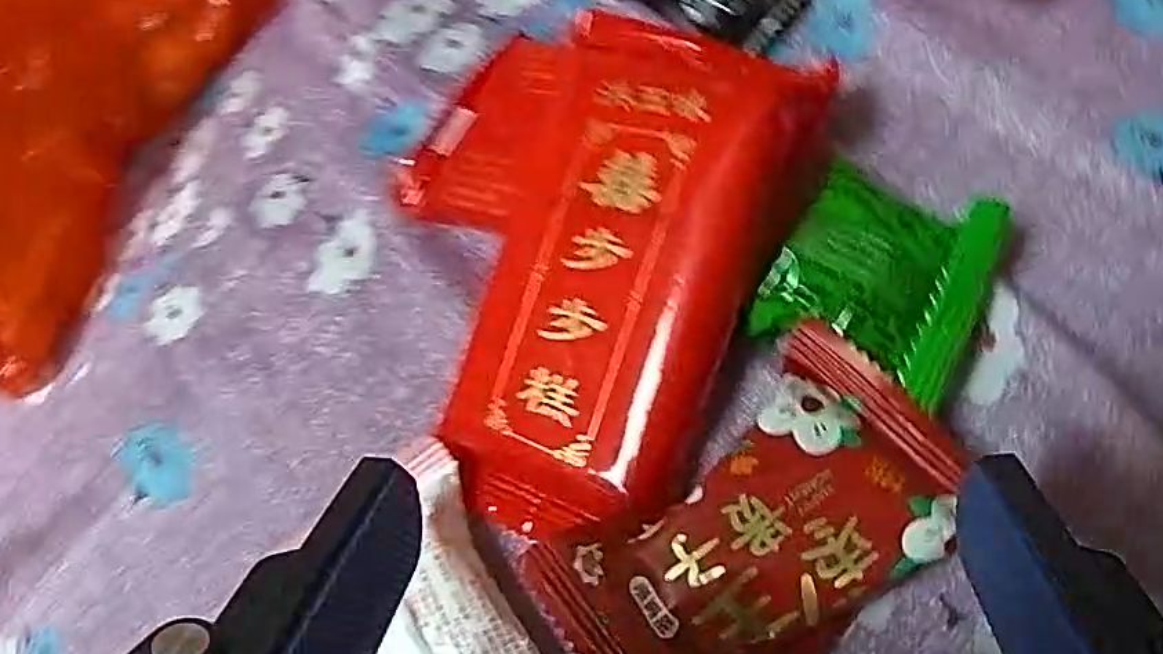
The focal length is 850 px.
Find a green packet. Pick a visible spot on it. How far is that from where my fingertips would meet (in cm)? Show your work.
Where the fingertips would meet: at (686, 462), depth ≈ 13.1 cm
Green packet: at (869, 265), depth ≈ 15.7 cm
Ahead = object depth - fingertip depth = 15.7 - 13.1 = 2.6 cm
Right of the fingertips ≈ 3.4 cm
Down from the fingertips ≈ -3.0 cm
Straight-line distance = sqrt(ahead^2 + right^2 + down^2) = sqrt(2.6^2 + 3.4^2 + (-3.0)^2) = 5.2 cm
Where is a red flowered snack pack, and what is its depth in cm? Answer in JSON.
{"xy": [701, 614], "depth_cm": 12.7}
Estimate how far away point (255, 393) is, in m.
0.209
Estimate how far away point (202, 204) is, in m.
0.261
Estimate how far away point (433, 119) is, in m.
0.239
